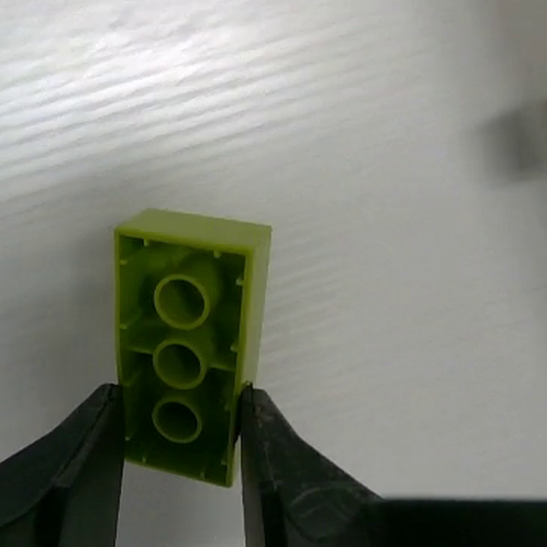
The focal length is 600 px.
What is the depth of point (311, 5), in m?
0.160
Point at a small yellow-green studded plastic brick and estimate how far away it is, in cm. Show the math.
Position in the image: (191, 271)
Opposite edges: (167, 470), (195, 216)
Span in pixels = √((195 - 167)² + (470 - 216)²) = 256 px
True span ≈ 6.0 cm
Depth = focal length × true span / span in pixels = 600 × 6.0 / 256 = 14.1 cm
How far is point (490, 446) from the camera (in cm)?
21.0
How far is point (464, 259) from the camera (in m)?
0.188
